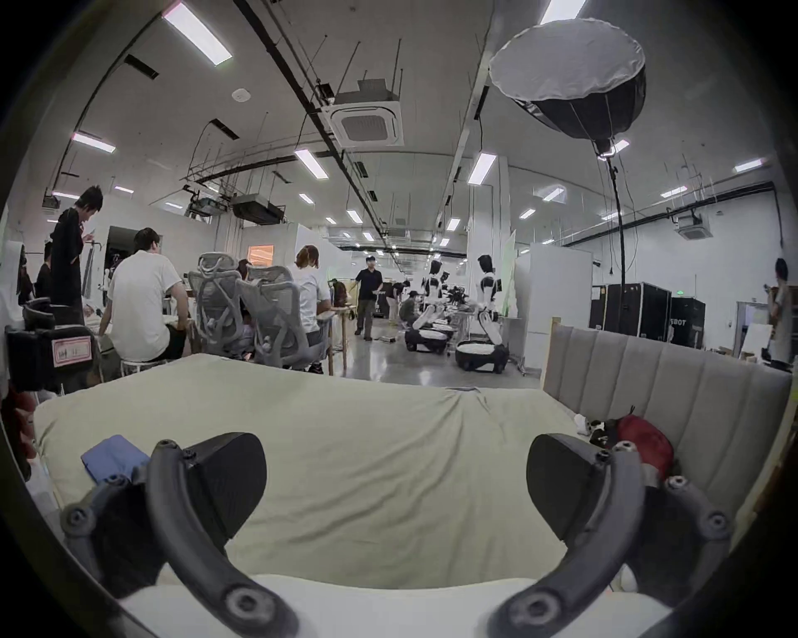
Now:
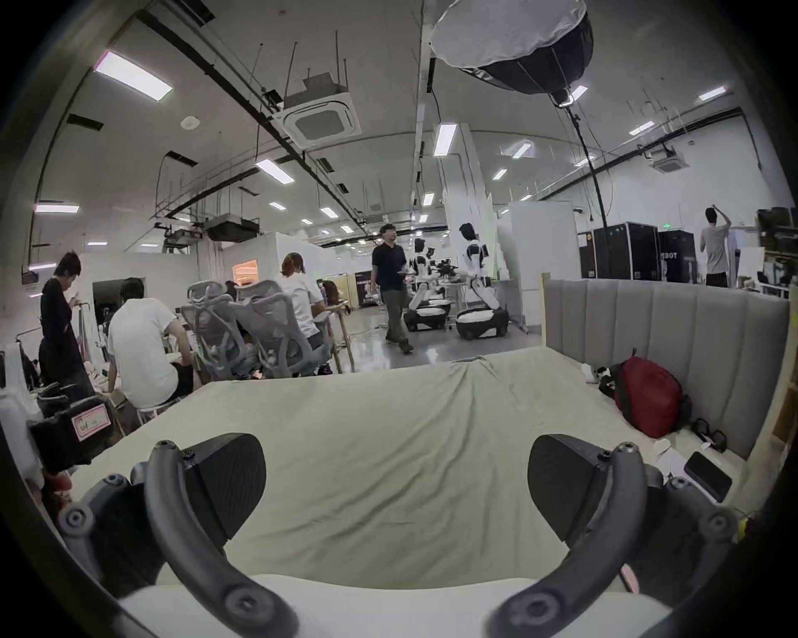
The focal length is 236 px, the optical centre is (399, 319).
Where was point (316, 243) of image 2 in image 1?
[335, 244]
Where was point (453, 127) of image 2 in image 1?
[492, 158]
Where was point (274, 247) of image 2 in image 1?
[293, 238]
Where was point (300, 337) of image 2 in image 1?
[299, 330]
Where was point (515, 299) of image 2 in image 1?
[518, 339]
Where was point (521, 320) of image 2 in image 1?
[520, 360]
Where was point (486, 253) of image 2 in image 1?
[499, 288]
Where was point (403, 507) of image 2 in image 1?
[369, 524]
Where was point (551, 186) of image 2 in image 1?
[575, 235]
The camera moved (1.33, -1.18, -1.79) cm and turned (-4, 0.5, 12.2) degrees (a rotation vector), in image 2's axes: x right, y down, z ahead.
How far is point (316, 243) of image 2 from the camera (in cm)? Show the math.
Same point in image 1: (335, 244)
Lens distortion: small
With the camera's turn undone = (335, 244) rotated by (4, -0.5, -12.2) degrees = (315, 241)
Shift in y = 241 - 243 = -2 px, too small to triangulate
Estimated depth ≈ 798.8 cm
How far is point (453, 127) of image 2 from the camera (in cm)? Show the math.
Same point in image 1: (492, 158)
Lens distortion: too large to triangulate
Estimated depth ≈ 304.7 cm
